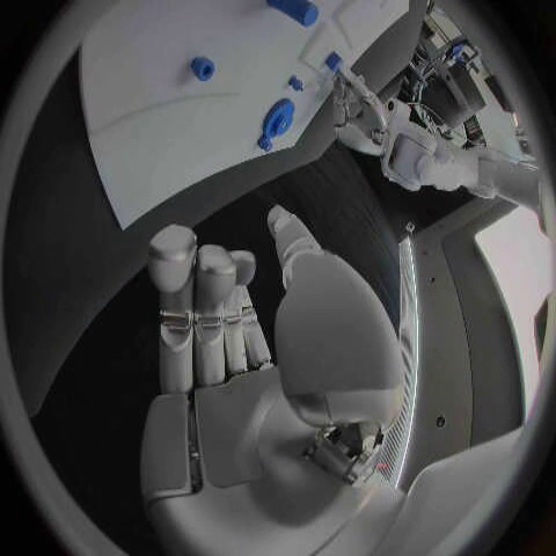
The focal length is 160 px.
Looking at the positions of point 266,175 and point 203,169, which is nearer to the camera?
point 203,169

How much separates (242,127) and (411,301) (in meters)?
2.811

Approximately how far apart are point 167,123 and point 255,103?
0.114m

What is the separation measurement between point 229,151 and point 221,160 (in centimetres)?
1.6

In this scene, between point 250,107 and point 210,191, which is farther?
point 210,191

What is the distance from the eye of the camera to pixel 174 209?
0.216 meters

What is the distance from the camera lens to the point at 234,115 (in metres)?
0.146

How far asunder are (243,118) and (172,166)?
0.338ft

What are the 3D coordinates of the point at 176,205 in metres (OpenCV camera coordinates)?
(-0.159, -0.094, 0.215)

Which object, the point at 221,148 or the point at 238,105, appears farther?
the point at 221,148

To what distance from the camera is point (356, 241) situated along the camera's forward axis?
142.0cm

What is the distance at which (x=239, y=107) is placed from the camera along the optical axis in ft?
0.457

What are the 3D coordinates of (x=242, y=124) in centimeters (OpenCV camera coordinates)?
(-4.2, -16.5, 16.9)

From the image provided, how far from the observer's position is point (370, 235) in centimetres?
169.1

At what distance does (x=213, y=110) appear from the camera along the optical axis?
120mm

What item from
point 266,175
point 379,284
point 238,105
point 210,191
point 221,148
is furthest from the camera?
point 379,284

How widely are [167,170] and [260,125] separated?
0.479ft

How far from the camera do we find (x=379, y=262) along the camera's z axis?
173.4 centimetres

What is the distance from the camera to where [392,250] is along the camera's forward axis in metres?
2.229

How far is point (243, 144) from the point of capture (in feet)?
0.678

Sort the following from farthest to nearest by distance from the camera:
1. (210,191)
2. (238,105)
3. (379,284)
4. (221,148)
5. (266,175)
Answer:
(379,284)
(266,175)
(210,191)
(221,148)
(238,105)

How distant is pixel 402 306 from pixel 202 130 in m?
2.832

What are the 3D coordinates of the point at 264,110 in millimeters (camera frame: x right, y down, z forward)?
(-13, -189, 173)
